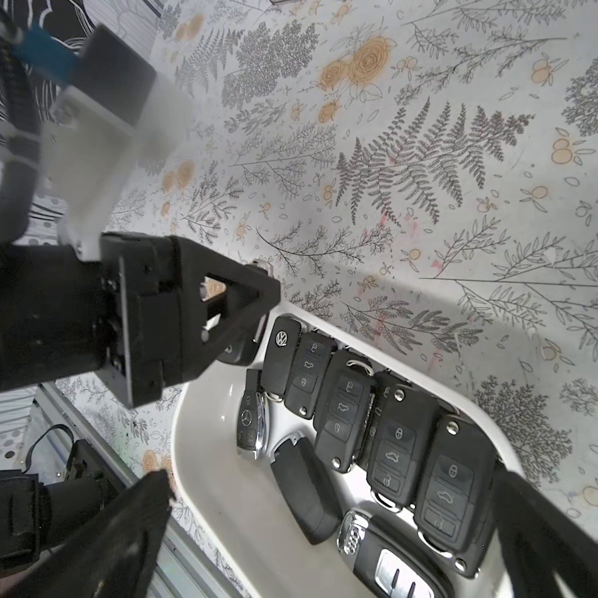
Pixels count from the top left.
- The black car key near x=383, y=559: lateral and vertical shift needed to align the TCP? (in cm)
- right 3.4 centimetres, then down 15.2 centimetres
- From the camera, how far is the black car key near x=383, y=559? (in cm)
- ~21.9 centimetres
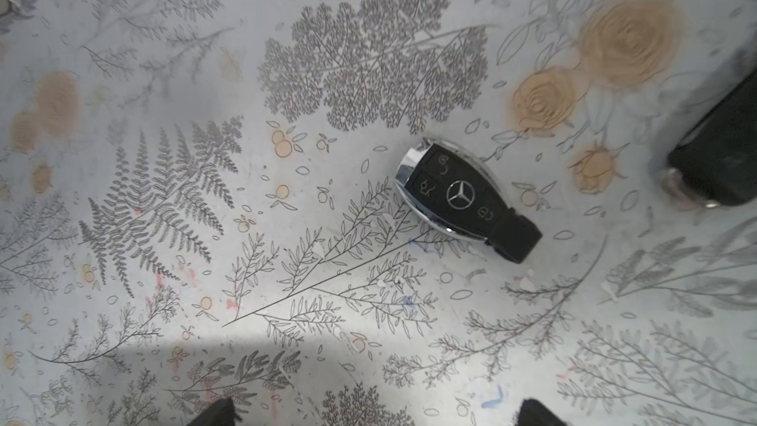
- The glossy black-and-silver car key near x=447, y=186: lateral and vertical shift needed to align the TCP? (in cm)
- right 3.4 centimetres, then up 5.0 centimetres
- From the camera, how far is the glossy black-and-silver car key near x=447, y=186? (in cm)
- ~14.1 centimetres
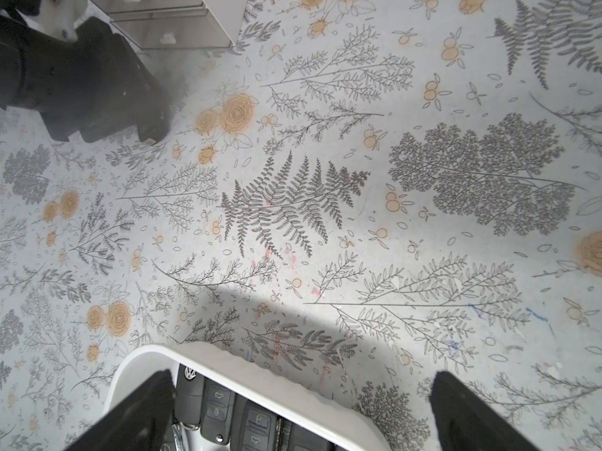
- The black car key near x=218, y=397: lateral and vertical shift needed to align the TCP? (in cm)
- left 7.6 centimetres, then down 14.5 centimetres
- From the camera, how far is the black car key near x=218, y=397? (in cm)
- ~24.4 centimetres
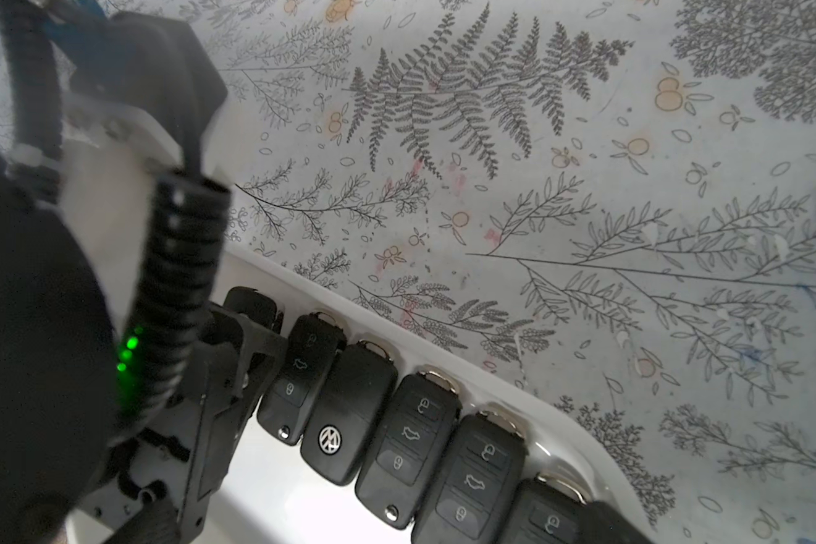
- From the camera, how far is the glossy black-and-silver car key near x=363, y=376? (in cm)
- ~21.2 centimetres
